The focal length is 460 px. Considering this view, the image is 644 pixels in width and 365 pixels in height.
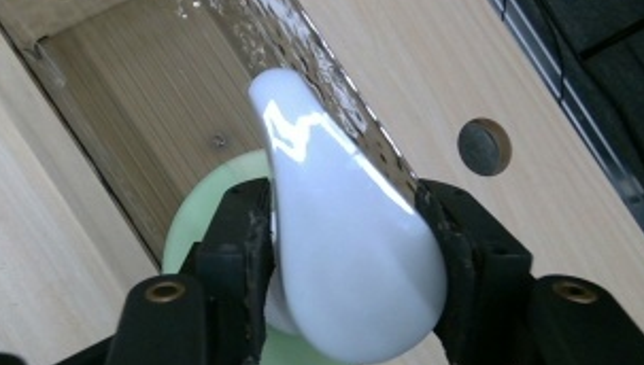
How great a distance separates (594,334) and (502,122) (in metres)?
0.359

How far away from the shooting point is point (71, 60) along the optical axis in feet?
1.047

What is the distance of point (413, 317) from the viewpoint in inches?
3.40

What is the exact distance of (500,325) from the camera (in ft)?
0.254

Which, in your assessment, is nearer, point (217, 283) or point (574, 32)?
point (217, 283)

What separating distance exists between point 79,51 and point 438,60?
27.8 centimetres

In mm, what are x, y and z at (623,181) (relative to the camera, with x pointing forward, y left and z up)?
(1175, -750, 2)

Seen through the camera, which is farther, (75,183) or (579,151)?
(579,151)

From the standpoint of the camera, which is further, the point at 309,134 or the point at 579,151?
the point at 579,151

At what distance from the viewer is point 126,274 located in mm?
305

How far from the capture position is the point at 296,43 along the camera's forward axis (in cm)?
32.4

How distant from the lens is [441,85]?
0.385 m

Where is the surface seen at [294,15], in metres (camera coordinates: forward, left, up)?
(0.297, 0.018, 0.107)

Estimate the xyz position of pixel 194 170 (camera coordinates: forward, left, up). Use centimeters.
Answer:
(32.6, 9.1, 0.8)

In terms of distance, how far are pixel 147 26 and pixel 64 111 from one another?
4.81 inches

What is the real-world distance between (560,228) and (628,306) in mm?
88

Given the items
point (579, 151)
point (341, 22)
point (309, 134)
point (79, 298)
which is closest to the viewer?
point (309, 134)

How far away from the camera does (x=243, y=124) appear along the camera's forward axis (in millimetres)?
341

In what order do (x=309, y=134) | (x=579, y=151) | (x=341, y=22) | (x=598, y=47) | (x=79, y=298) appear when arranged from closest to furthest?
(x=309, y=134) < (x=79, y=298) < (x=341, y=22) < (x=579, y=151) < (x=598, y=47)

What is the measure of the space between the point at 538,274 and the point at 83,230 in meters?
0.345

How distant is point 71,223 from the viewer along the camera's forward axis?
0.991ft

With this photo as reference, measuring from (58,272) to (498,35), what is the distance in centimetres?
39.2

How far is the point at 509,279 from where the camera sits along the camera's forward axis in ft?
0.245
